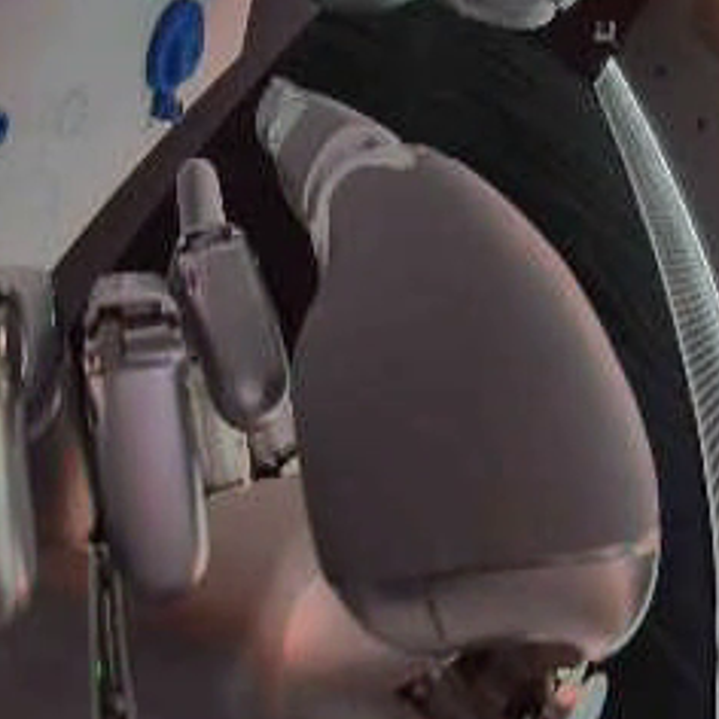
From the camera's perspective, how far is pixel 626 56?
2289mm

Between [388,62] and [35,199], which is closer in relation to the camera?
[35,199]

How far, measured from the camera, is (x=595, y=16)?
225.2 centimetres

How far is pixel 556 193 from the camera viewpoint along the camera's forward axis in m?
1.63

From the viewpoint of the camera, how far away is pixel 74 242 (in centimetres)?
23.8

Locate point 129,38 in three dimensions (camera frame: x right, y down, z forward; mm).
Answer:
(-137, -148, 185)

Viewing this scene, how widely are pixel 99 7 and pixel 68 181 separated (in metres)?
0.09

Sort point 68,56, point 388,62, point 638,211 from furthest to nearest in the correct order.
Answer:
point 638,211 > point 388,62 > point 68,56

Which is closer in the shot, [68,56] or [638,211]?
[68,56]

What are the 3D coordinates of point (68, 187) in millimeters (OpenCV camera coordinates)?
(-177, -76, 199)

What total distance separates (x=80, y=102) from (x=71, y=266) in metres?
0.11

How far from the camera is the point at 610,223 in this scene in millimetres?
1757

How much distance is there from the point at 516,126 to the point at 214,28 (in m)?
1.77

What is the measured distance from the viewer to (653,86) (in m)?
2.00

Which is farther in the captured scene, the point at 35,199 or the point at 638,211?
the point at 638,211

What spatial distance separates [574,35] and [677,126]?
1.06m

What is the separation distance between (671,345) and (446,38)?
63.81 inches

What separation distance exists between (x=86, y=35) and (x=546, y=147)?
2.03m

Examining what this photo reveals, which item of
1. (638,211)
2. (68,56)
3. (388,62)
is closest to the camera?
(68,56)

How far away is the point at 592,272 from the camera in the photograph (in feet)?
4.99

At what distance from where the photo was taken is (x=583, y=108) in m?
2.21

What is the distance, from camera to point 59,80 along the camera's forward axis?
144 mm

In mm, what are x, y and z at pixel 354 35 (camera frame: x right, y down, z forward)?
(-3, -1052, 1447)
